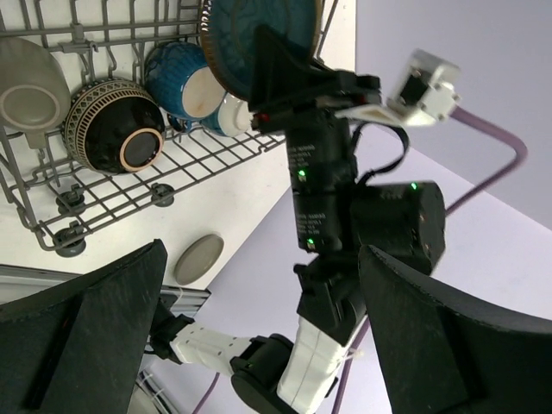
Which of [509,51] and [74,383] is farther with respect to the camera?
[509,51]

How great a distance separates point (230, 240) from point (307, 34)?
668mm

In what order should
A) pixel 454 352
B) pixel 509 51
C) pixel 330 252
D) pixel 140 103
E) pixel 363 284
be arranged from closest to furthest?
pixel 454 352 < pixel 363 284 < pixel 330 252 < pixel 140 103 < pixel 509 51

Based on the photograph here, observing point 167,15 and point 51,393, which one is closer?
point 51,393

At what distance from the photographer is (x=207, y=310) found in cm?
101.1

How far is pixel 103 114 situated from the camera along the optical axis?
33.5cm

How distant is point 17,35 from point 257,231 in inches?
31.01

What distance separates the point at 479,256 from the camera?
34.53 inches

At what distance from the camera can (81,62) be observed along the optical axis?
331 millimetres

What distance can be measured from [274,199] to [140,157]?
0.608 meters

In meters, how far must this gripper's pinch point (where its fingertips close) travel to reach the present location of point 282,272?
0.844

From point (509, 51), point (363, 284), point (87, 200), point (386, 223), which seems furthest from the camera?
point (509, 51)

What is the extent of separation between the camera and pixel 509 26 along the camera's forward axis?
19.61 inches

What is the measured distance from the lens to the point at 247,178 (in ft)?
2.486

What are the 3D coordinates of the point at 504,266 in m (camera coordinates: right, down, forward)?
(0.590, 0.149, 0.860)

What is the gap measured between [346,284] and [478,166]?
2.399 ft

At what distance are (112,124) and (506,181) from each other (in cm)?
86.2

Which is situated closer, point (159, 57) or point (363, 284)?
point (363, 284)

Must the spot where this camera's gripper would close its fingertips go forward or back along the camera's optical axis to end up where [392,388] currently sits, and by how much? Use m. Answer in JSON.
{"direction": "back", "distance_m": 0.044}

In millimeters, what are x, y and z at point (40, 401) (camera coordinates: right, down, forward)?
(-51, 42, 73)

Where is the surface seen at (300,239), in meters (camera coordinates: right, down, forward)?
(0.022, 0.026, 0.295)

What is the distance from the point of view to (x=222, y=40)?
0.346 meters

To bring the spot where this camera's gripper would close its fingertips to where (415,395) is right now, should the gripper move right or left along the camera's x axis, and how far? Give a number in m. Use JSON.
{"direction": "right", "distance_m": 0.043}

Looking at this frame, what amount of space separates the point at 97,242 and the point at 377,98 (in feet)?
1.466

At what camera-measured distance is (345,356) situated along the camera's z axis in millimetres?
349

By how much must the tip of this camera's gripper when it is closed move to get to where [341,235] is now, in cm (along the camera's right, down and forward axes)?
(6.1, 0.4, 12.8)

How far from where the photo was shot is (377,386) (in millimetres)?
875
